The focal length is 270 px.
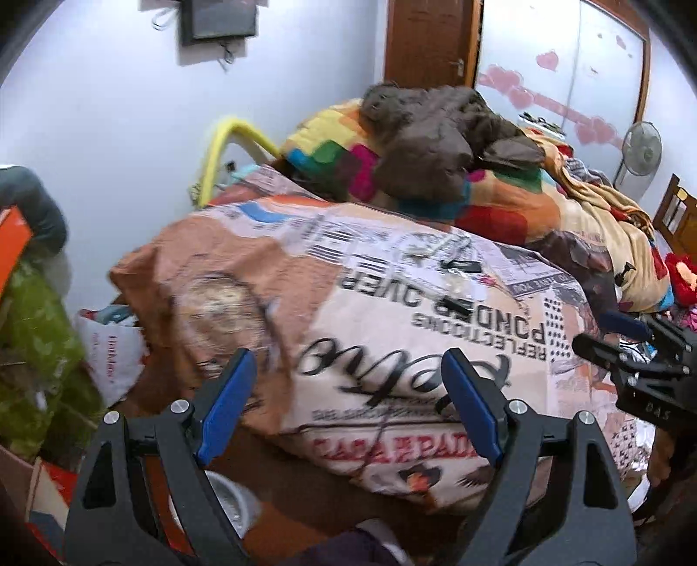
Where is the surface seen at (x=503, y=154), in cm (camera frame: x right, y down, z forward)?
(36.4, -29.8, 50.2)

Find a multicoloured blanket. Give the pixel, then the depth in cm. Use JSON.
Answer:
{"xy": [501, 205], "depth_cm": 51.4}

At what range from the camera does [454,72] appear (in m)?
1.859

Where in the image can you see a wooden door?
(431, 44)

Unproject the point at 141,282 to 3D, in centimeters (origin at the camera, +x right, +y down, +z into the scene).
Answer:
(-36.2, 0.2, 36.4)

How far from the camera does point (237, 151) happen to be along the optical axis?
1.198 m

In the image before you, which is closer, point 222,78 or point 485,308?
point 485,308

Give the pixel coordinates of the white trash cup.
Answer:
[235, 501]

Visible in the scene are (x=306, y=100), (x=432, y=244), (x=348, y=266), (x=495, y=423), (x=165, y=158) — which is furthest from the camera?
(x=306, y=100)

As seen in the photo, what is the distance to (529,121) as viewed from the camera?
1244 millimetres

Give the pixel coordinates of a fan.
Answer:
(640, 148)

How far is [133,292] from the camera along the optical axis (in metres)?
0.375

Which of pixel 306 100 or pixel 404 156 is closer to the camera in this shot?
pixel 404 156

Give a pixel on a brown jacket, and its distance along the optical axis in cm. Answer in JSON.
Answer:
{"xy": [436, 139], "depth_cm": 43.7}

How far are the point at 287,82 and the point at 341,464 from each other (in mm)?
1777

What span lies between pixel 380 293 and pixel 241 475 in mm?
625

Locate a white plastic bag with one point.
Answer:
(109, 362)

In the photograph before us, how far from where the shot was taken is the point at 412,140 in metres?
0.450

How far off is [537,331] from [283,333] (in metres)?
0.365

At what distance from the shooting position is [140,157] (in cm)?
72.2

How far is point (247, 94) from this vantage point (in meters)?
1.062

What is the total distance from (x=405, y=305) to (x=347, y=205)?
27.6 cm

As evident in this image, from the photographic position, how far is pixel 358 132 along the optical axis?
0.697m
